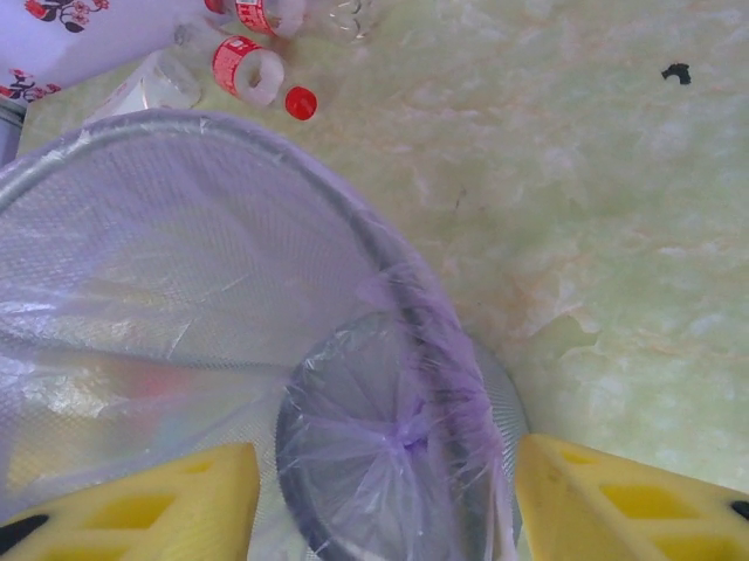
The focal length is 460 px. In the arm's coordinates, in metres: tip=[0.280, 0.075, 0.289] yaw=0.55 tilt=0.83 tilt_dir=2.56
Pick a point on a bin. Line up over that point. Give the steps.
Bin: pixel (176, 210)
Going straight down, the gripper lands at: (546, 428)
Gap right in the picture ≈ -0.122 m
Gap up in the picture ≈ 0.102 m
Picture right, in the arm's axes = (cos(yaw), sin(yaw)) = (cos(0.55), sin(0.55)) = (0.853, 0.523)
Picture up, in the arm's axes = (-sin(yaw), cos(yaw)) = (-0.523, 0.853)
Move = gap right · picture right + gap up · picture up = -0.122 · (0.853, 0.523) + 0.102 · (-0.523, 0.853) = (-0.157, 0.023) m
New position = tip + move = (0.280, 0.075) + (-0.157, 0.023) = (0.123, 0.098) m
Length of the move = √((-0.157)² + 0.023²) = 0.159 m
Lined up before moving (within 0.02 m)? 0.159 ≥ 0.02, so no
